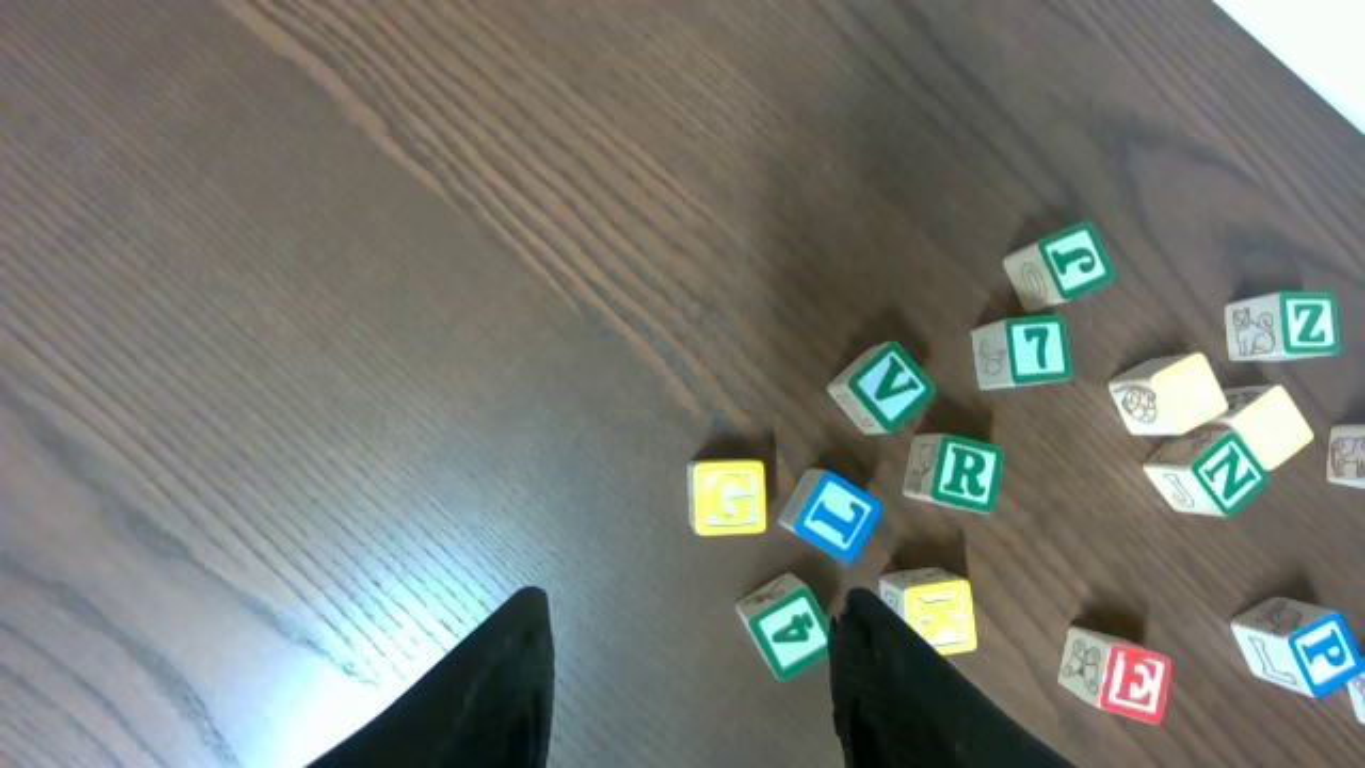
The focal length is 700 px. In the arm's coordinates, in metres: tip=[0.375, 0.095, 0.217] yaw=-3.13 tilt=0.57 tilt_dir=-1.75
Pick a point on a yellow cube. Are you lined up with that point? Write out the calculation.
Yellow cube: at (728, 489)
Spot straight below the gripper: (627, 509)
Offset right in the image ≈ 0.041 m
Offset up in the image ≈ 0.011 m
Image right, in the arm's axes = (cos(yaw), sin(yaw)) = (cos(-3.13), sin(-3.13)) = (-1.000, -0.012)
Image up, in the arm's axes = (-sin(yaw), cos(yaw)) = (0.012, -1.000)
Move = offset right × image right + offset up × image up = 0.041 × (-1.000, -0.012) + 0.011 × (0.012, -1.000) = (-0.041, -0.011) m
Target = tip + move = (0.375, 0.095) + (-0.041, -0.011) = (0.334, 0.084) m
Length of the move = √((-0.041)² + (-0.011)²) = 0.042 m
Lined up (within 0.02 m)? 0.042 ≥ 0.02, so no
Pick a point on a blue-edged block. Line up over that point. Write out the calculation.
Blue-edged block: at (832, 510)
Spot straight below the gripper: (627, 509)
Offset right in the image ≈ 0.086 m
Offset up in the image ≈ 0.002 m
Image right, in the arm's axes = (cos(yaw), sin(yaw)) = (cos(-3.13), sin(-3.13)) = (-1.000, -0.012)
Image up, in the arm's axes = (-sin(yaw), cos(yaw)) = (0.012, -1.000)
Move = offset right × image right + offset up × image up = 0.086 × (-1.000, -0.012) + 0.002 × (0.012, -1.000) = (-0.086, -0.003) m
Target = tip + move = (0.375, 0.095) + (-0.086, -0.003) = (0.289, 0.092) m
Length of the move = √((-0.086)² + (-0.003)²) = 0.086 m
Lined up already (within 0.02 m)? 0.086 ≥ 0.02, so no
